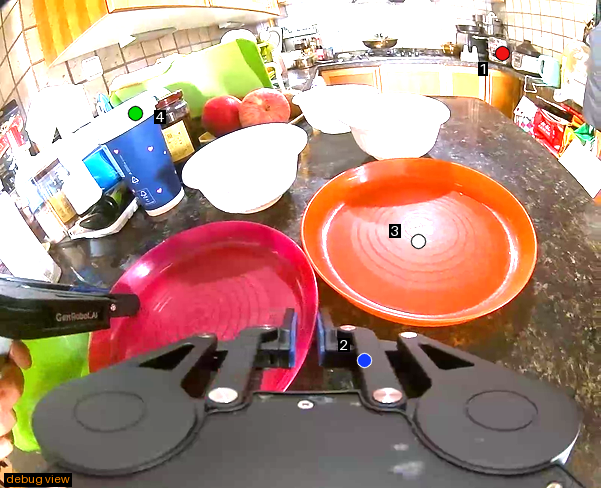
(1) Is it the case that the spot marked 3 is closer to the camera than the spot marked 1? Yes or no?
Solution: yes
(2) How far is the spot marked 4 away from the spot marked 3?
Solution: 31.6 cm
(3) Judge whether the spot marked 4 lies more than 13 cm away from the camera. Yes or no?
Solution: yes
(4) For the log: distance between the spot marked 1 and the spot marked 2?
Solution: 281.3 cm
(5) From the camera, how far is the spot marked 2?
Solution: 7.1 cm
